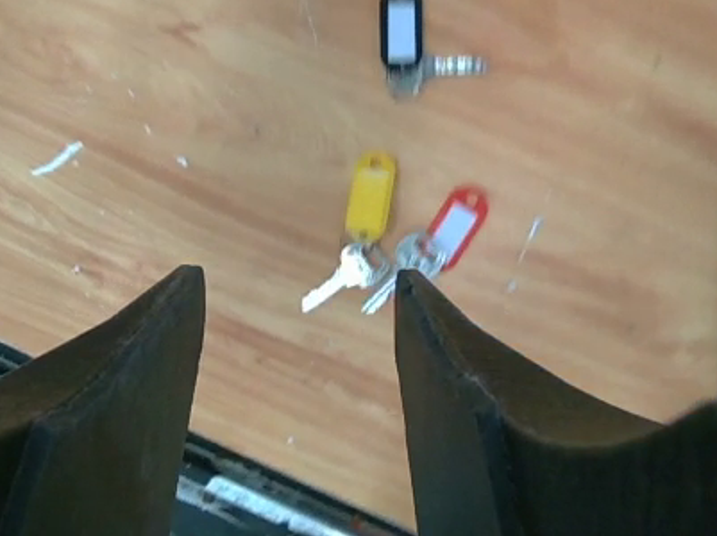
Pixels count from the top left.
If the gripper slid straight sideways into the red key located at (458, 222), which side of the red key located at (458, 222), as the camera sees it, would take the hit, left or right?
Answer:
left
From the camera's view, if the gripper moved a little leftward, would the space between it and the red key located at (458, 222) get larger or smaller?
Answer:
larger
